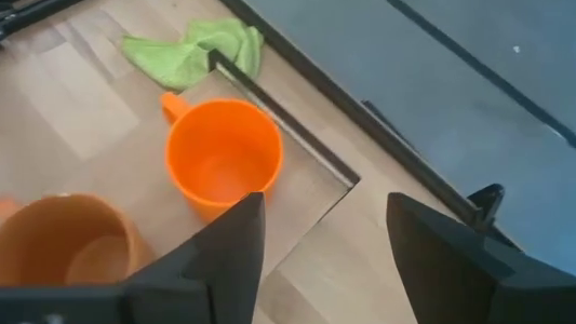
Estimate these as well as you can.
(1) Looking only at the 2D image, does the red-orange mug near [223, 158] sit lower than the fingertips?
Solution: No.
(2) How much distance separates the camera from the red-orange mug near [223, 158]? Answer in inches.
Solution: 12.8 inches.
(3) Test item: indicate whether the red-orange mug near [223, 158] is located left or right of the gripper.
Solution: Left.
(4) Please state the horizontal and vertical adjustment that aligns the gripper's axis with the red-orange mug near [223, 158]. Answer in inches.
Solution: Left 3.2 inches / down 2.5 inches.
